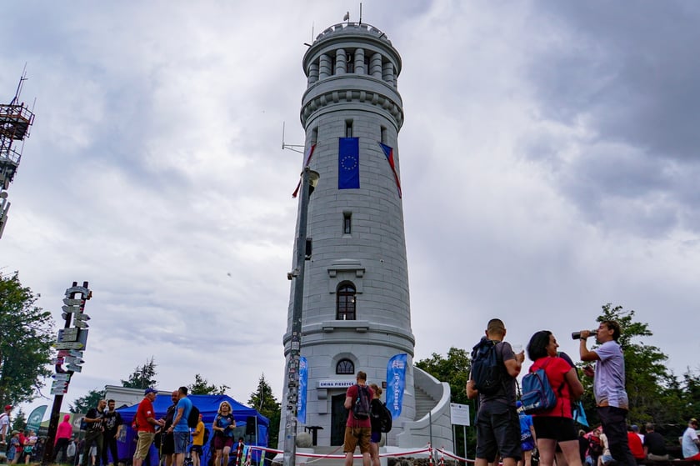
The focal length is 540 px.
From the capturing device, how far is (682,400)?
160 ft

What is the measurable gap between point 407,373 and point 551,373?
19343 mm

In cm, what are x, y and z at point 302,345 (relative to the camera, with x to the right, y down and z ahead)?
(-219, 524, 2527)

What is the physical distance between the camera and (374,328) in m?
24.7

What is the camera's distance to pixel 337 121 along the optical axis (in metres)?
29.3

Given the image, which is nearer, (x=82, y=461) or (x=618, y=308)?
(x=82, y=461)

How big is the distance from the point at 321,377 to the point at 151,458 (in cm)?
754

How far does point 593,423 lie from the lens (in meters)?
51.1

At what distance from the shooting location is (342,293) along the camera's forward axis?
26109 mm

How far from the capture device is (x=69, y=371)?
50.5 ft

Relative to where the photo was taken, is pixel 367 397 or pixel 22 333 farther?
pixel 22 333

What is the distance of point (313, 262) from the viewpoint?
26.5 meters

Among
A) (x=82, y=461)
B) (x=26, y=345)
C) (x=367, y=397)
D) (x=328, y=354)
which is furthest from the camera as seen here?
(x=26, y=345)

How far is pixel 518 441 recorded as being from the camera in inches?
255

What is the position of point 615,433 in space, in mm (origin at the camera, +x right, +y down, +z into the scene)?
(3498, 2636, 7145)

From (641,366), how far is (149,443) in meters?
37.0

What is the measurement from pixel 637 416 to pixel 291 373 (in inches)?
1303

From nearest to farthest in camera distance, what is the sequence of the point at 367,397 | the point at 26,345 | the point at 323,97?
the point at 367,397 < the point at 323,97 < the point at 26,345

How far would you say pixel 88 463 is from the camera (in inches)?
608

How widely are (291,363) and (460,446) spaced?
42408 millimetres

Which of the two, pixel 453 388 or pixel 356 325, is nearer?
pixel 356 325

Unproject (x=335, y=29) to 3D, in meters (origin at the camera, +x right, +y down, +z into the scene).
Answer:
(-0.87, -12.11, 32.28)

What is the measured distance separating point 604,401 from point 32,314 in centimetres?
6521
